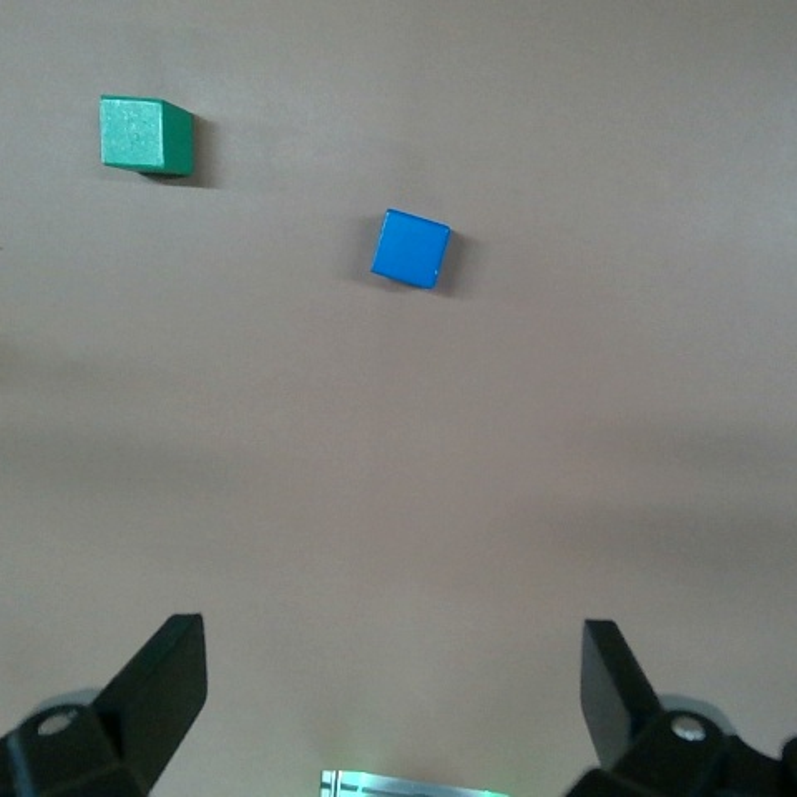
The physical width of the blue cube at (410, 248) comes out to 5 centimeters.
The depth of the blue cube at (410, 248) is 49 centimeters.
